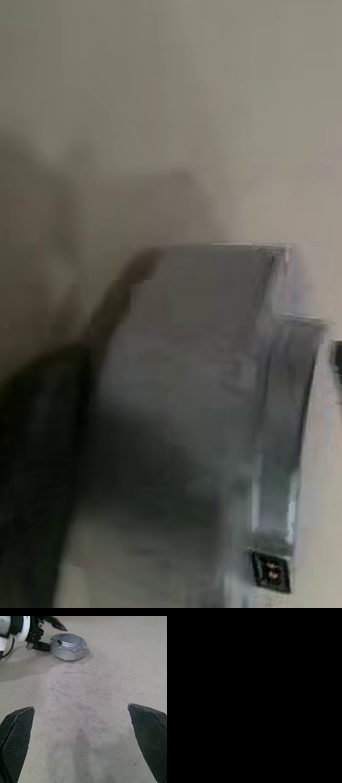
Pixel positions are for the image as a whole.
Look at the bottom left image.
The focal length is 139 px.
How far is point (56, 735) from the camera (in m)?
0.206
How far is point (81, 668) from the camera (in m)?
0.324
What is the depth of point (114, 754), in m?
0.191
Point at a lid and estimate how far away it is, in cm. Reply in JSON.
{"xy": [68, 646], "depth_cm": 32.1}
